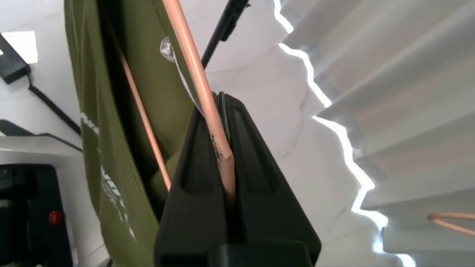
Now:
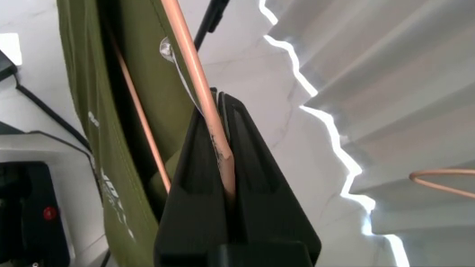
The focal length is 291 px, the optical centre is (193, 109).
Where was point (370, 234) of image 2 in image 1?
[381, 252]
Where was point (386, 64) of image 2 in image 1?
[404, 78]
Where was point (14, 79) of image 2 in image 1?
[27, 80]
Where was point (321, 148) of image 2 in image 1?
[333, 161]
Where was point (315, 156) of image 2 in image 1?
[326, 169]
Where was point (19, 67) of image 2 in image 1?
[32, 68]
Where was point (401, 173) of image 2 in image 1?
[416, 192]
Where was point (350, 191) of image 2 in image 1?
[362, 207]
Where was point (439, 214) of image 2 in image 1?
[456, 237]
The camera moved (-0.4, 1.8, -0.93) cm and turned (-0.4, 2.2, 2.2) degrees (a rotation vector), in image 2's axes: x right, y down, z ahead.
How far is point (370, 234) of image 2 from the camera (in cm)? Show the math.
Match in image 1: (381, 252)
Lens distortion: small
Without the rotation = (381, 252) rotated by (0.4, -2.2, -2.2) degrees = (370, 239)
Shift in y = 239 − 234 = 5 px, too small to triangulate
Estimated depth ≈ 115.0 cm
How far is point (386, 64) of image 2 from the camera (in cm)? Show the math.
Match in image 1: (404, 78)
Lens distortion: small
Without the rotation = (404, 78) rotated by (0.4, -2.2, -2.2) degrees = (386, 69)
Shift in y = 69 − 64 = 5 px, too small to triangulate
Estimated depth ≈ 103.0 cm
